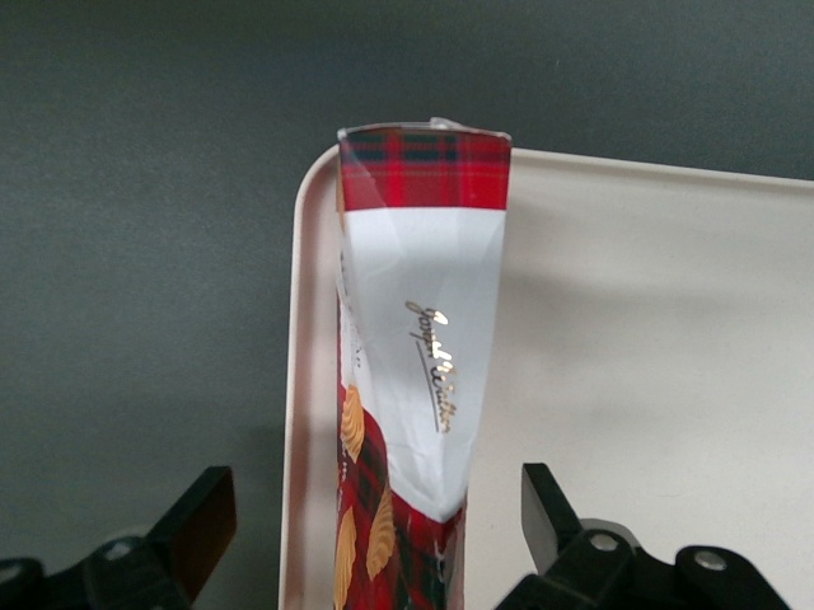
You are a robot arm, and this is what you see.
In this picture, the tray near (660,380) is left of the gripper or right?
right

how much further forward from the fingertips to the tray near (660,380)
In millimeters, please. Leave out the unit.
87

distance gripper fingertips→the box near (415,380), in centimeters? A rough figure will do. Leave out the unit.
6

